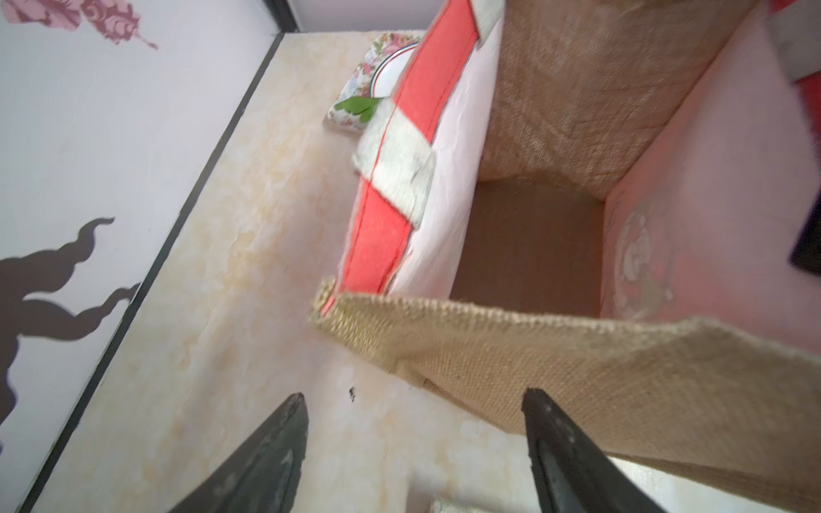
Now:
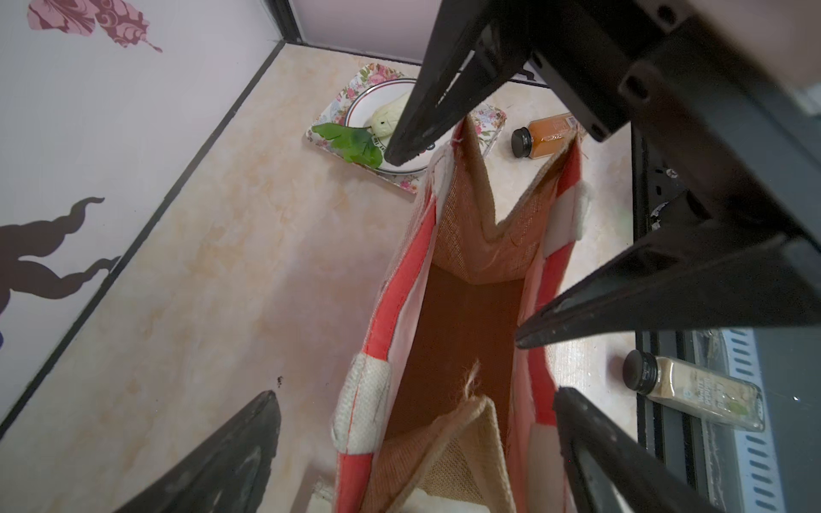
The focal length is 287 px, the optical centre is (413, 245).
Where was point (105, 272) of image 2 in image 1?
[126, 303]
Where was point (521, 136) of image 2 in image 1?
hidden
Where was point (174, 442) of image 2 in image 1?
hidden
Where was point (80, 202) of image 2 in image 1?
[87, 224]
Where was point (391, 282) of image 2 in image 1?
moved
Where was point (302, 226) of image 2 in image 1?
[342, 214]
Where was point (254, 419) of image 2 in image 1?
on the gripper
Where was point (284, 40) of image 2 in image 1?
[282, 32]
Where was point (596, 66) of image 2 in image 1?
moved
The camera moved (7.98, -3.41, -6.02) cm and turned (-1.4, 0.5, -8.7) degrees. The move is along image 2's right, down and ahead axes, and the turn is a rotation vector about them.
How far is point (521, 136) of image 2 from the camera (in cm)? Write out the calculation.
Same point in image 1: hidden, so can't triangulate
Depth ≈ 44.4 cm
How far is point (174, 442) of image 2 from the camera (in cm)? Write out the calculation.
Same point in image 1: hidden, so can't triangulate
Depth ≈ 32.9 cm
